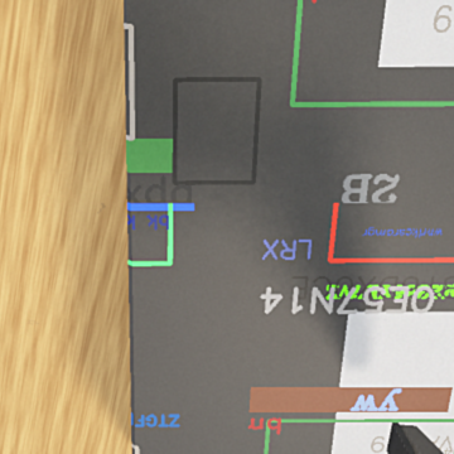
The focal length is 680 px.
Estimate the sideways and vertical offset of the box seen at column 336, row 225 from the gripper's line of sight. [centimetres] Roughly is fine.
Answer:
right by 4 and up by 4
how far left-right is pixel column 428, row 129 relative to the hand
[centimetres] Roughly is fine.
Answer:
right by 5
Tell me the distance between the camera and the box seen at column 336, row 225. [centimetres] Roughly is fine. Digits only.
Answer:
13
What's the fingertip-to-target distance if the target is pixel column 293, row 187? [centimetres] Roughly is fine. Digits only.
Answer:
5
Pixel column 187, row 101, left or right of the fingertips, and how much? [centimetres] Roughly is fine.
Answer:
right by 1
